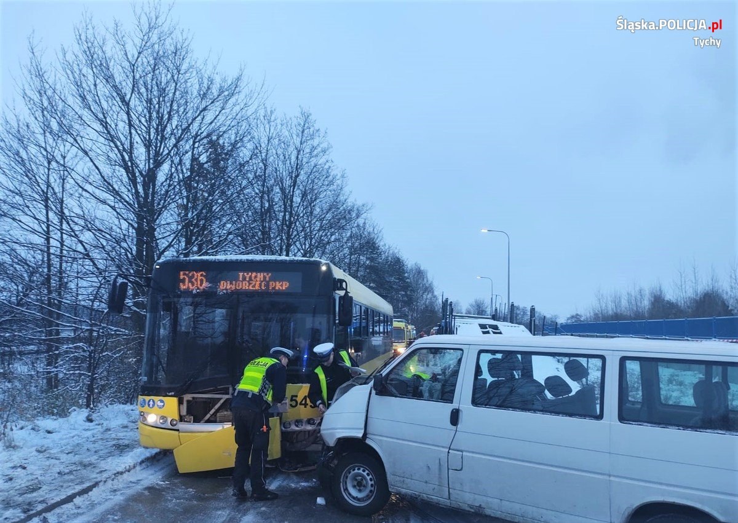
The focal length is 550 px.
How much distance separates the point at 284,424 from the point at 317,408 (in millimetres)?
480

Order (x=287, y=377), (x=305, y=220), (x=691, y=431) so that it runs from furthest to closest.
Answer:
(x=305, y=220)
(x=287, y=377)
(x=691, y=431)

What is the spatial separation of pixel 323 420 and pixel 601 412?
3.14 metres

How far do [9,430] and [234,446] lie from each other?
4.02 m

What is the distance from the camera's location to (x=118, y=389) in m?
15.3

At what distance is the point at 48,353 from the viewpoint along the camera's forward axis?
14969 millimetres

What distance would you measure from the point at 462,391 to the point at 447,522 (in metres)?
1.61

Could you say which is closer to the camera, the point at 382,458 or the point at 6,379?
the point at 382,458

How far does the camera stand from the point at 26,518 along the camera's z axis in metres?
5.52

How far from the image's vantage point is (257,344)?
8195 millimetres

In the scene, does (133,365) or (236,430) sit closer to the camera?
(236,430)

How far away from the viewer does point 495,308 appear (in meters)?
49.3

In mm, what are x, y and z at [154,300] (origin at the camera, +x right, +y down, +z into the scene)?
(-3244, 586, 8352)

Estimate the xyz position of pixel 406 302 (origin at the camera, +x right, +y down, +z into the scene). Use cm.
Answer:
(472, 523, 7000)

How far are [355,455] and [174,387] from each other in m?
3.05

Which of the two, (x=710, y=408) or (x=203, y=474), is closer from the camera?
(x=710, y=408)

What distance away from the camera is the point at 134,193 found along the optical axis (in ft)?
53.1

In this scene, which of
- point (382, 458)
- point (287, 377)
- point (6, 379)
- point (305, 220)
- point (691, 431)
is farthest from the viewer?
point (305, 220)

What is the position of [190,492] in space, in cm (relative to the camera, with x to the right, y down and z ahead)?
(-224, 291, 693)

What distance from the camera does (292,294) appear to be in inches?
330

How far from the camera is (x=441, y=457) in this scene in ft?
18.0

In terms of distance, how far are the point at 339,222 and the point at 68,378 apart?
21824 millimetres

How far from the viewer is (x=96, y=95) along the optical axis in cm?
1633
